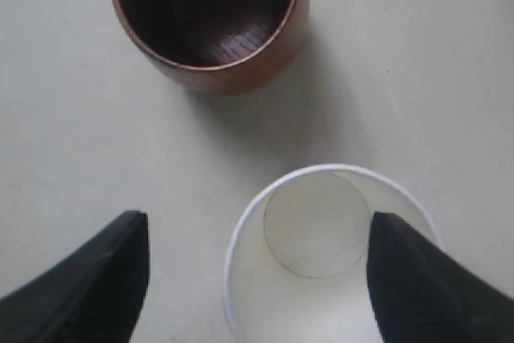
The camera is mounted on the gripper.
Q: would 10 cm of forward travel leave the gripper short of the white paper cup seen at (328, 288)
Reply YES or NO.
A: NO.
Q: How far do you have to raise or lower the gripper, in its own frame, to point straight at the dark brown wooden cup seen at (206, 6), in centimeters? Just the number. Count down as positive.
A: -4.9
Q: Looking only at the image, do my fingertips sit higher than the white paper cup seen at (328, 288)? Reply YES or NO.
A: YES.
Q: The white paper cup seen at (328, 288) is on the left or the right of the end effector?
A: right
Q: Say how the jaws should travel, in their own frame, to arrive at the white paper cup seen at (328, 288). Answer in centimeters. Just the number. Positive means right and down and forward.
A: (3.2, 7.4, 6.8)
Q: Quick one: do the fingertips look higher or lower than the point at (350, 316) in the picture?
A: Higher.
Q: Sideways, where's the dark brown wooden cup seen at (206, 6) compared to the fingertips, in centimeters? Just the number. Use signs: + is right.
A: -2.5
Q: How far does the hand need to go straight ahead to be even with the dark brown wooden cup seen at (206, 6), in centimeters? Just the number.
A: 11.8
